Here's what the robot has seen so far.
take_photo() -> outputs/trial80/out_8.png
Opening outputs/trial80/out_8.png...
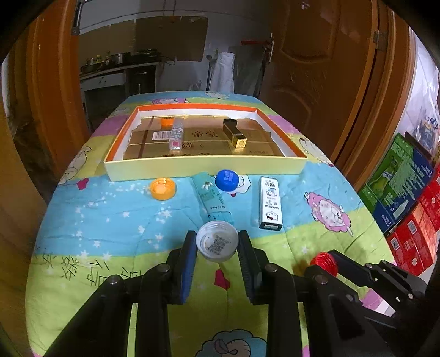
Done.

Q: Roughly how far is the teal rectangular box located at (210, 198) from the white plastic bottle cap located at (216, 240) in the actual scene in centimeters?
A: It comes to 8 centimetres.
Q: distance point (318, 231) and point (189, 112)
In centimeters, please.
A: The distance is about 36 centimetres.
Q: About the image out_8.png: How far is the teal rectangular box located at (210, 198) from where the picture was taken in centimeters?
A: It's roughly 19 centimetres from the lens.
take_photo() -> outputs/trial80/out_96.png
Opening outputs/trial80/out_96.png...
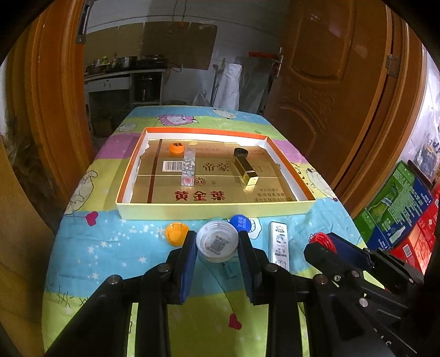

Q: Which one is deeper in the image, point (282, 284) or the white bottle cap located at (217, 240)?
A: The white bottle cap located at (217, 240) is deeper.
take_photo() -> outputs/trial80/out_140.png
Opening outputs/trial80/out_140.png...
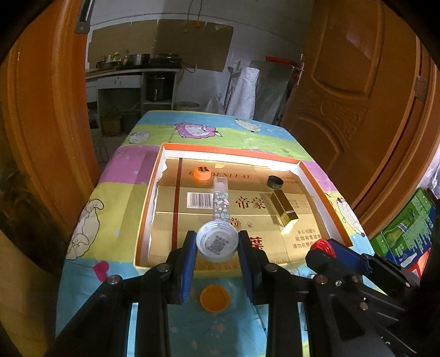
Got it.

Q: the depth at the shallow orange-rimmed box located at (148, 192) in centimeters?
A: 21 centimetres or so.
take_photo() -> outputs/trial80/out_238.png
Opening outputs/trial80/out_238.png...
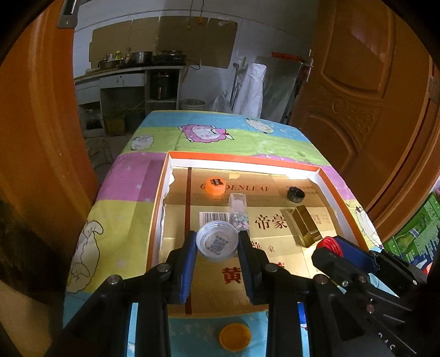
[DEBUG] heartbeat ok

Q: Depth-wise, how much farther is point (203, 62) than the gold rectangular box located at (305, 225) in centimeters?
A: 134 centimetres more distance.
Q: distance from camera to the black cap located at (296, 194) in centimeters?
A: I'd say 26 centimetres.
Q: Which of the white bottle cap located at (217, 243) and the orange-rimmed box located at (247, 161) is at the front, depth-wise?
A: Pretty sure it's the white bottle cap.
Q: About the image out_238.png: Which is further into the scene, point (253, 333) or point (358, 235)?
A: Point (358, 235) is further away.
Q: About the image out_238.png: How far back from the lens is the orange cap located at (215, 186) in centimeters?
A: It's roughly 24 centimetres from the lens.
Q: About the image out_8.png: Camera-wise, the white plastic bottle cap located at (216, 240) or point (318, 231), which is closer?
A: Closer: the white plastic bottle cap located at (216, 240)
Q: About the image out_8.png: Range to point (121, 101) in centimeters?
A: The depth is 142 centimetres.
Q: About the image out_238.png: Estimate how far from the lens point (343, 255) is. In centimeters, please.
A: Looks like 12 centimetres.
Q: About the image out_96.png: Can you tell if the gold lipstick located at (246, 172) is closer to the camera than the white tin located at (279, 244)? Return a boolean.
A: False
